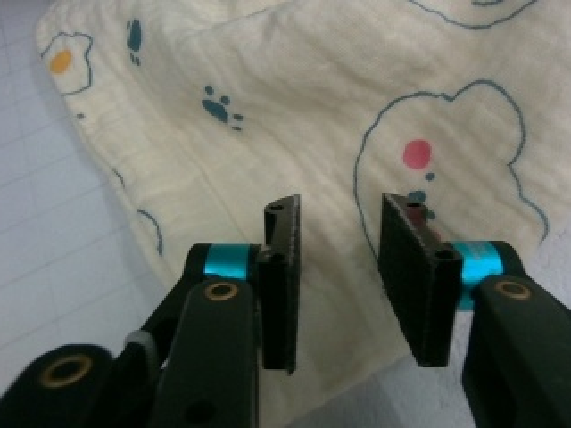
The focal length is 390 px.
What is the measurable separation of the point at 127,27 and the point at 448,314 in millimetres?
160

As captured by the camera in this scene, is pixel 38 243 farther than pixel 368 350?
Yes

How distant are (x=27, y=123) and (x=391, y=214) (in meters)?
0.15

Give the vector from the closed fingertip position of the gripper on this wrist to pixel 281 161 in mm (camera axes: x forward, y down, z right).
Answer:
(3, -22, -15)

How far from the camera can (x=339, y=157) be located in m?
0.11

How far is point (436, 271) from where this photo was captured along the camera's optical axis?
66mm

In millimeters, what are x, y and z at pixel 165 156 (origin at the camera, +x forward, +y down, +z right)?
(127, -19, -39)

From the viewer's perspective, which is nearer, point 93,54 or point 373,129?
point 373,129

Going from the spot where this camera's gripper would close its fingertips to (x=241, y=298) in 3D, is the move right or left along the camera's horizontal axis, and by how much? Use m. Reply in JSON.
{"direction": "left", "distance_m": 0.020}

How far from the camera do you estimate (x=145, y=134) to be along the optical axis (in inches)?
5.31

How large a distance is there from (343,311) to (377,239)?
20mm

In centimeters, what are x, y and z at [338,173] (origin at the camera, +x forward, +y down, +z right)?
(10.9, -1.1, 1.5)

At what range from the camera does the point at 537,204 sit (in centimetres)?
9.9

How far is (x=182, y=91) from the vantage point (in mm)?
133

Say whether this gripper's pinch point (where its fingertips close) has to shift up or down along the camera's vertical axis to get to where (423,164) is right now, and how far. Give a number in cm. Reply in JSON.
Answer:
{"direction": "up", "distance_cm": 2.0}

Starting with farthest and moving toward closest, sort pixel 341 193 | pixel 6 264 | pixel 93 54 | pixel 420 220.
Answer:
1. pixel 93 54
2. pixel 6 264
3. pixel 341 193
4. pixel 420 220

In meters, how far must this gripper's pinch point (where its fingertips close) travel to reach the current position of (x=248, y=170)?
0.03

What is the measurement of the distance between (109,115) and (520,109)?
0.14 metres

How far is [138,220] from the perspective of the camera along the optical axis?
0.12 meters

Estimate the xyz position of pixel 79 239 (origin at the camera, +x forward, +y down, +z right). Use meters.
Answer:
(0.130, 0.009, -0.068)

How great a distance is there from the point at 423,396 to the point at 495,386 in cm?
4.1

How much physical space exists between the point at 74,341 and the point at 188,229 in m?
0.05

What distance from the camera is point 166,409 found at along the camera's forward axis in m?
0.04

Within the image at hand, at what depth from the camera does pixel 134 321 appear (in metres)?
0.12

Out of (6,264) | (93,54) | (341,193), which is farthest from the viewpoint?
(93,54)

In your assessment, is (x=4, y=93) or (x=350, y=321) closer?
(x=350, y=321)

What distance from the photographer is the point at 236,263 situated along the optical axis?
76 mm
